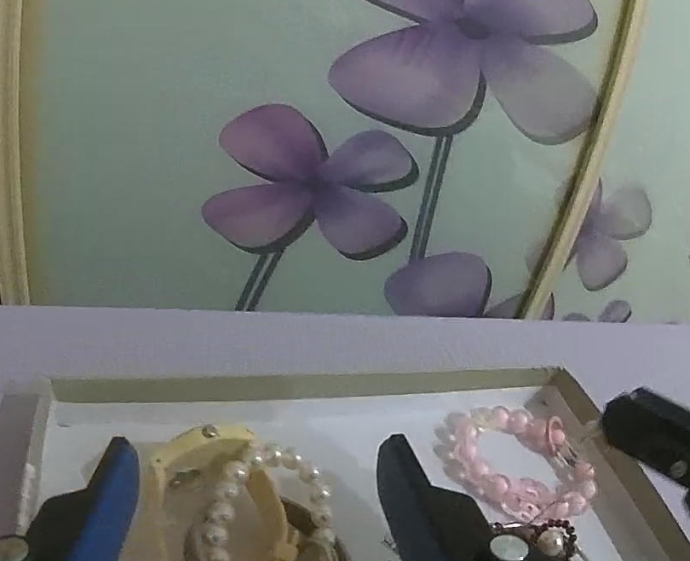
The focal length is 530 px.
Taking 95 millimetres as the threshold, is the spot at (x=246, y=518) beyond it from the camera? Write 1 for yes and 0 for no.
1
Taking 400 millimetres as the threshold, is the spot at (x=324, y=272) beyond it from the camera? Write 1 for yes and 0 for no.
1
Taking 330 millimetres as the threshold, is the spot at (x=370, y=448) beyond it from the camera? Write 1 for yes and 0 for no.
0
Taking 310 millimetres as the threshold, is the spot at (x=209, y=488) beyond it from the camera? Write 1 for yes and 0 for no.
0
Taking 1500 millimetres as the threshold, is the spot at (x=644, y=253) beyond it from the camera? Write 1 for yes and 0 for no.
0
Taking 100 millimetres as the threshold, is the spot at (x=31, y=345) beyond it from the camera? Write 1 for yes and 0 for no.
1
